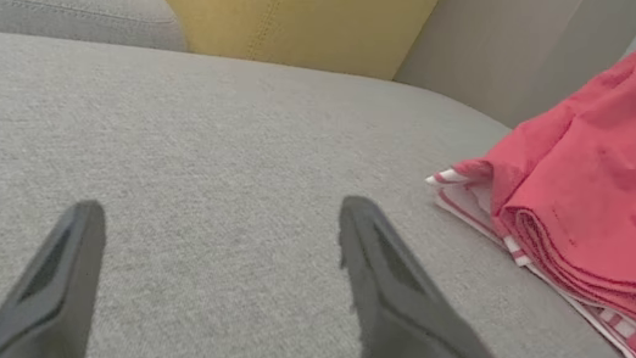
The point at (311, 236) vs the point at (161, 354): how much deeper into the scene is the first? [inches] Round it. Answer: The difference in camera distance, the point at (311, 236) minus the point at (161, 354), is 3 inches.
What is the depth value of the point at (227, 108)? [inches] Round it. Answer: From the viewpoint of this photo, the point at (227, 108) is 13 inches away.
Which of the two, the point at (520, 14) or the point at (107, 7), is further from the camera? Answer: From the camera's viewpoint, the farther of the point at (520, 14) and the point at (107, 7) is the point at (520, 14).
Checking: how far is the point at (168, 67) from my camera right now? [inches] Round it. Answer: The point at (168, 67) sits 14 inches from the camera.
Camera-to-point at (360, 162) range? [inches] Round it. Answer: The point at (360, 162) is at a depth of 14 inches.
